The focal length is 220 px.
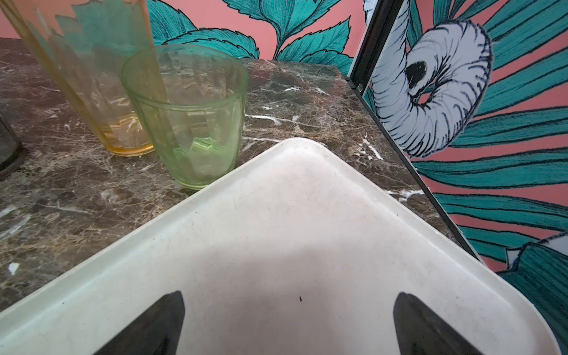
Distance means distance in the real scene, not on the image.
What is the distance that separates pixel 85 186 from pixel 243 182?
134 mm

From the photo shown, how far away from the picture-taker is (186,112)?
13.5cm

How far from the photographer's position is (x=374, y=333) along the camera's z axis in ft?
0.507

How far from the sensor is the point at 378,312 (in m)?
0.164

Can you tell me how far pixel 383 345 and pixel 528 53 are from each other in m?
0.292

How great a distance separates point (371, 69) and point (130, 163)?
0.440m

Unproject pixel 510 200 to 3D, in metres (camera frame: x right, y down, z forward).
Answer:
(0.247, 0.023, 0.234)

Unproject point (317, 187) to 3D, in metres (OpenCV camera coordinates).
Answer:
(0.036, 0.010, 0.229)

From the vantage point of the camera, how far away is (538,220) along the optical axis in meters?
0.213

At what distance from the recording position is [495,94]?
0.244 m

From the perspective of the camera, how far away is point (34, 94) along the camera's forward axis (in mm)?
250

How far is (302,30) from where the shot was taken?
0.394 meters

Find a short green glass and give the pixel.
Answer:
(187, 120)

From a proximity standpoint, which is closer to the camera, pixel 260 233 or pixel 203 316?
pixel 203 316

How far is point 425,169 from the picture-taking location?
0.336 m

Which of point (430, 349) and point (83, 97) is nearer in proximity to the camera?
point (430, 349)

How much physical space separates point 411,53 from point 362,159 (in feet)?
0.707

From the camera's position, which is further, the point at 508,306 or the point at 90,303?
the point at 508,306
